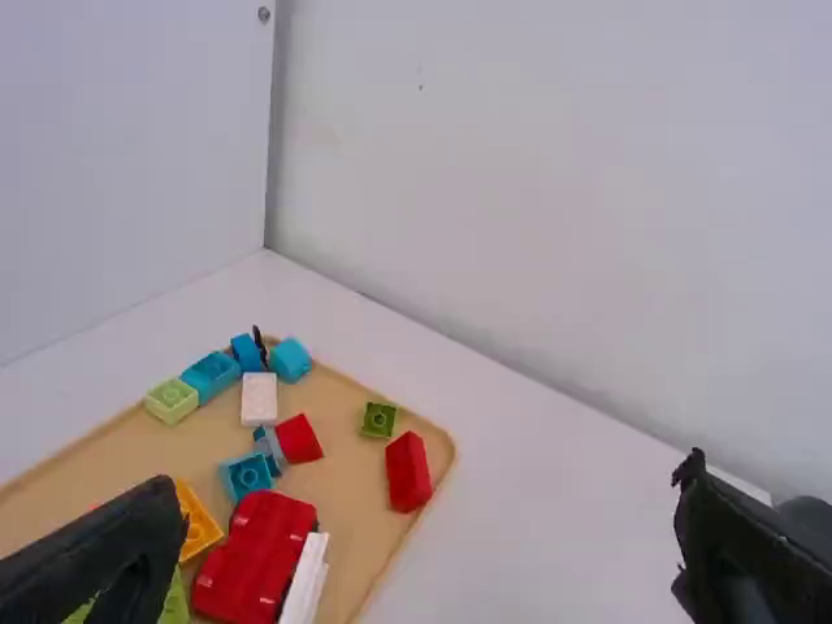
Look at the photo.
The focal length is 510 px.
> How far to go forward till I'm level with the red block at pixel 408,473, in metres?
Approx. 0.262 m.
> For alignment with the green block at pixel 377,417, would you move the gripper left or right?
Pretty sure it's left.
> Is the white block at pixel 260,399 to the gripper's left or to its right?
Left, no doubt.
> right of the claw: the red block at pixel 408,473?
no
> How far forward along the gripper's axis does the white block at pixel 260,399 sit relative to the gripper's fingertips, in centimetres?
Still 33.3 cm.
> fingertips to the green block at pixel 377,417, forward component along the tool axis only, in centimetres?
Still 33.4 cm.
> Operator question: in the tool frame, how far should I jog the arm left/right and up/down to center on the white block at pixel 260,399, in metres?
In the tool frame, pointing the fingers straight at the white block at pixel 260,399 calls for a shift of 0.161 m to the left and 0.213 m down.
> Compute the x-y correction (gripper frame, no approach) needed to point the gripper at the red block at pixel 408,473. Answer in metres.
To center the red block at pixel 408,473 on the tool axis, the gripper moves 0.016 m to the left and 0.240 m down.
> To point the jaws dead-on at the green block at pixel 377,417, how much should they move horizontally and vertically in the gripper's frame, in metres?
It's 0.049 m to the left and 0.235 m down in the gripper's frame.
